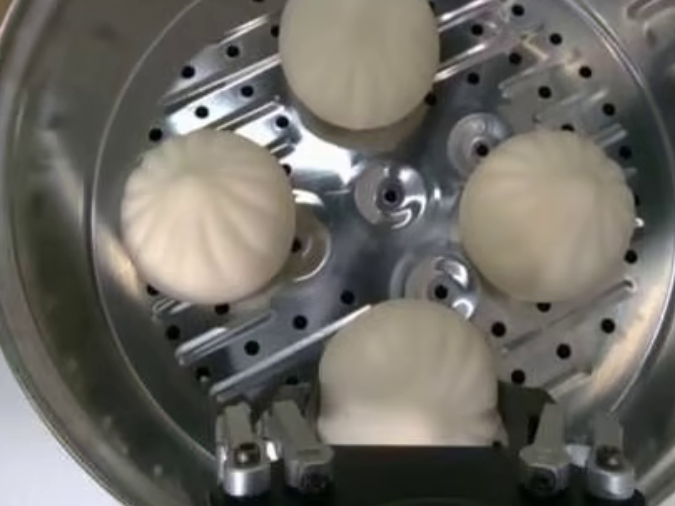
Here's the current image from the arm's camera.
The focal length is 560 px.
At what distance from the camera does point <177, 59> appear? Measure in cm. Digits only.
28.3
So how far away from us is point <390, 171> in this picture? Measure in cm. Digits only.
26.4
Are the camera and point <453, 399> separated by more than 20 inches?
No
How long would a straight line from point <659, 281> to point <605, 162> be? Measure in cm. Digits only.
6.7
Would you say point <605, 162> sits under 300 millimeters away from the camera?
Yes
